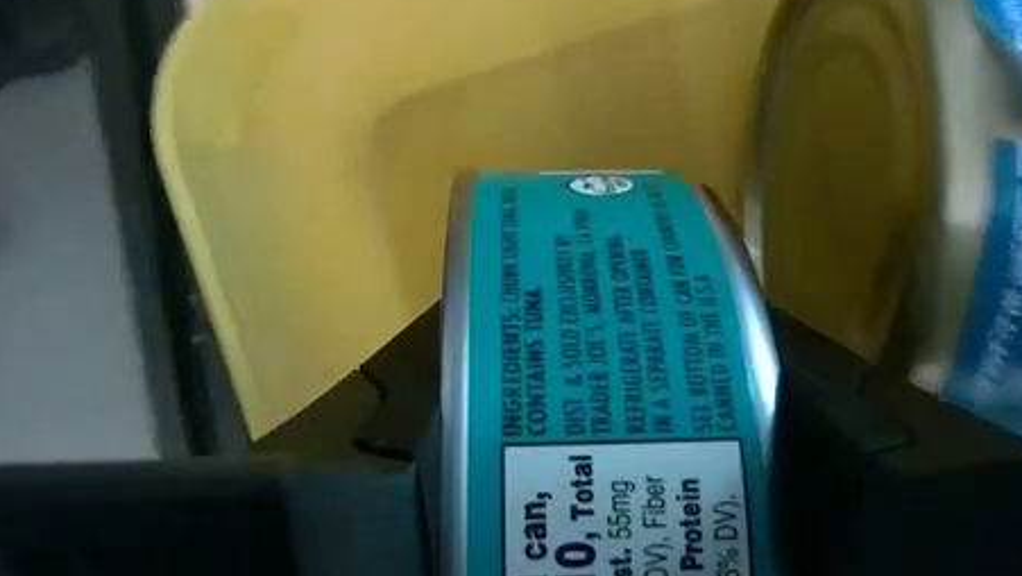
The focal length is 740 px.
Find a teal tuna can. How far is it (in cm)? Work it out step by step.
Location: (597, 354)
Edges: (443, 385), (776, 385)
Span in the image = 776 − 443 = 333 px
Real span ≈ 3.2 cm
Depth = focal length × real span ÷ span in the image = 740 × 3.2 ÷ 333 = 7.1 cm
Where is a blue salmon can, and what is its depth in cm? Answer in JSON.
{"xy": [1016, 171], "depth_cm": 7.5}
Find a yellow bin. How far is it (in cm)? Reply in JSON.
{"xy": [474, 57], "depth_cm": 14.4}
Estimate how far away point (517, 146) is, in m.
0.144
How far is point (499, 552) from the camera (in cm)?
6.3
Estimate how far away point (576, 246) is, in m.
0.081
